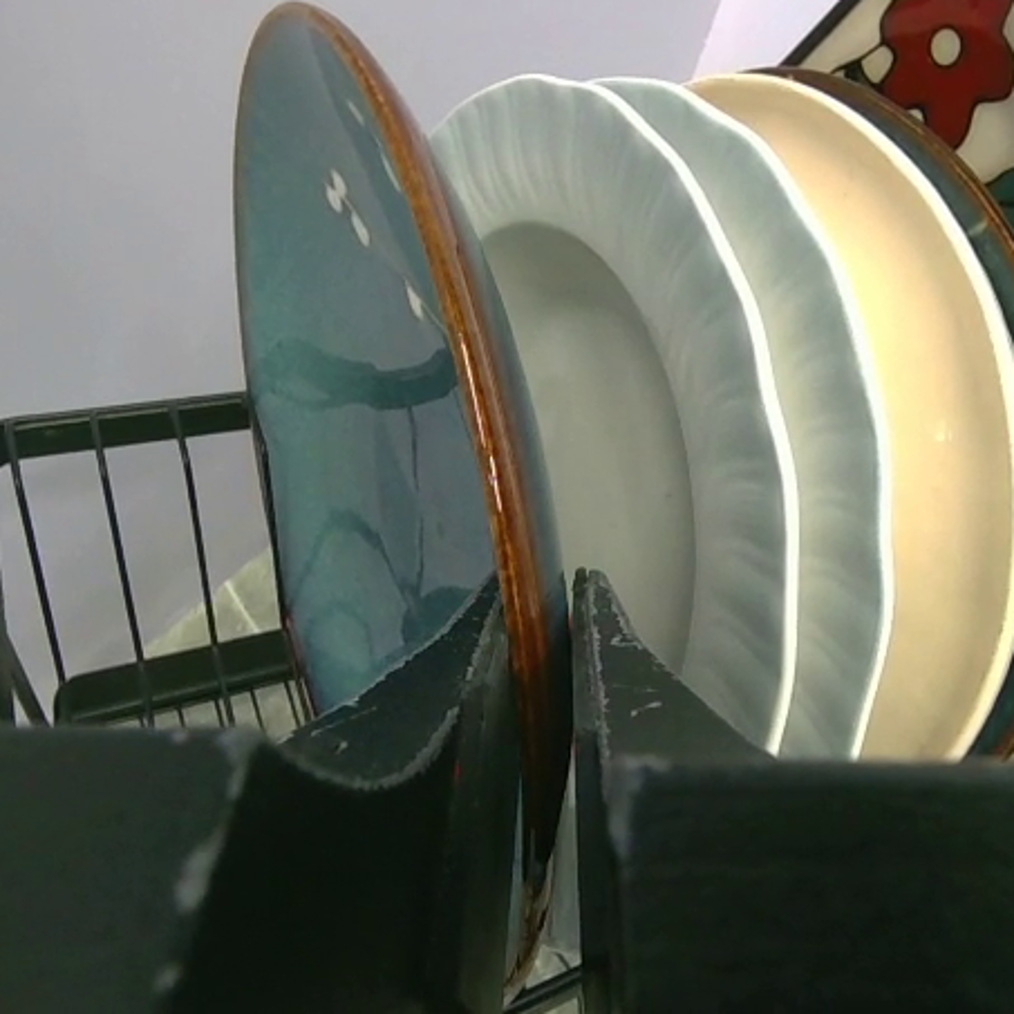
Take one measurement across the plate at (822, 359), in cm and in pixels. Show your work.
Actual size ≈ 12.0 cm
Opposite edges: (704, 100), (867, 708)
Size in the image = sqrt((867 - 704)^2 + (708 - 100)^2) = 629 px
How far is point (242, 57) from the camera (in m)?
0.333
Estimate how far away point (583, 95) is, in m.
0.174
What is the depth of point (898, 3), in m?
0.216
